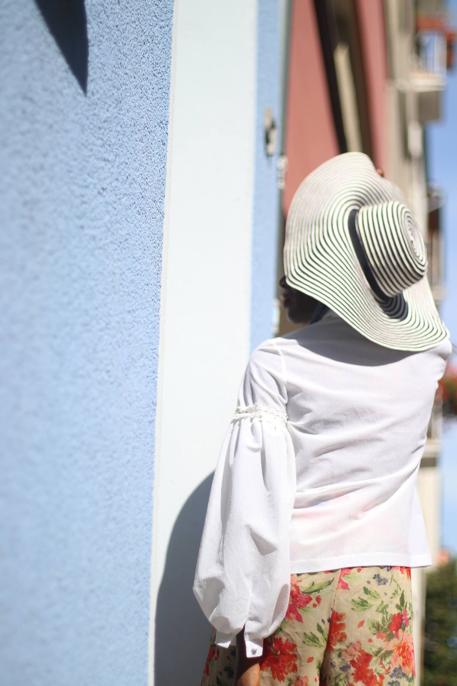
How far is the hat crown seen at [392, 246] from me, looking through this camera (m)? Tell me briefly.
It's 1.67 m away.
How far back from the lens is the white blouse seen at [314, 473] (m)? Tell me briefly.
It's 1.65 m away.
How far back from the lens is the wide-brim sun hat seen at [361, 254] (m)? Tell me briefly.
Somewhere near 1.74 m.
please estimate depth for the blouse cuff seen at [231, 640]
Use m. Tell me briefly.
Somewhere near 1.61 m.
